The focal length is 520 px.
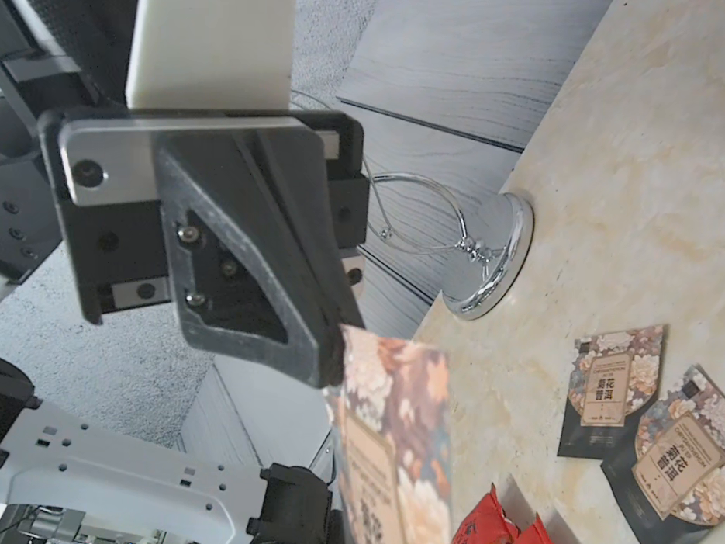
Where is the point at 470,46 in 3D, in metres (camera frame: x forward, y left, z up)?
(0.649, -0.138, 0.257)

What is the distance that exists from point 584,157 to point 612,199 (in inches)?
3.13

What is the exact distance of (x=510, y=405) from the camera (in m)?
0.439

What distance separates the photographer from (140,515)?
0.442 m

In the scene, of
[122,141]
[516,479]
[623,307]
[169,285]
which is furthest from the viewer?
[516,479]

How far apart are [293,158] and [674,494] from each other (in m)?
0.268

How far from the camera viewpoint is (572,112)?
1.813ft

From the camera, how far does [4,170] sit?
0.259m

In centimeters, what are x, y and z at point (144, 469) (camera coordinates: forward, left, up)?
(44.4, 17.1, -15.0)

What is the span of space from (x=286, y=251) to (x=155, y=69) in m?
0.071

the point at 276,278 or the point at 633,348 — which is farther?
the point at 633,348

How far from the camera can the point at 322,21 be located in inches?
25.37

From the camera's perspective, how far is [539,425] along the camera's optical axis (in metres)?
0.396

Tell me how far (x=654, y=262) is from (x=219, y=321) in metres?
0.318

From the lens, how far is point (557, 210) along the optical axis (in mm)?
495

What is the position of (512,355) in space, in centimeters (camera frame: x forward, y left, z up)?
(46.7, -14.2, -7.4)

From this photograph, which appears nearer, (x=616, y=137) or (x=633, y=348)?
(x=633, y=348)

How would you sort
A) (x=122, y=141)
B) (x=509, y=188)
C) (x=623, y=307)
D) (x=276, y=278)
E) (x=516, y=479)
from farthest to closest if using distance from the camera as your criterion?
(x=509, y=188)
(x=516, y=479)
(x=623, y=307)
(x=122, y=141)
(x=276, y=278)

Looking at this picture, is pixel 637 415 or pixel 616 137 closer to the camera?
pixel 637 415

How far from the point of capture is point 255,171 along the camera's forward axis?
0.148 meters

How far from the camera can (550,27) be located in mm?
645

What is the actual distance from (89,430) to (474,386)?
33.0cm

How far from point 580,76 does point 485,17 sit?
144 mm
